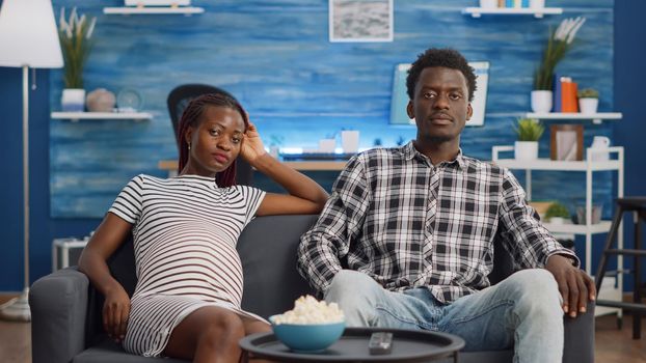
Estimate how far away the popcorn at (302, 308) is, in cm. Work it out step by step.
Endpoints: (269, 318), (344, 316)
Real size ≈ 14.2 cm
Size in pixels = sqrt((344 - 269)^2 + (318 - 316)^2) = 75 px
Focal length ≈ 1070 px
Depth = focal length * real size / size in pixels = 1070 * 14.2 / 75 = 202.6 cm
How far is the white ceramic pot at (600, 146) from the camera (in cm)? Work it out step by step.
Endpoints: (600, 135), (600, 160)
Real size ≈ 13.4 cm
Size in pixels = 160 - 135 = 25 px
Depth = focal length * real size / size in pixels = 1070 * 13.4 / 25 = 573.5 cm
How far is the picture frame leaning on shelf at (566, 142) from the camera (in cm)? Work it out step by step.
Endpoints: (566, 124), (566, 160)
Real size ≈ 19.0 cm
Size in pixels = 160 - 124 = 36 px
Depth = focal length * real size / size in pixels = 1070 * 19.0 / 36 = 564.7 cm
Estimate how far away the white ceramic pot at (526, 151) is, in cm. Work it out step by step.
Endpoints: (514, 150), (538, 150)
Real size ≈ 12.8 cm
Size in pixels = 538 - 514 = 24 px
Depth = focal length * real size / size in pixels = 1070 * 12.8 / 24 = 570.7 cm
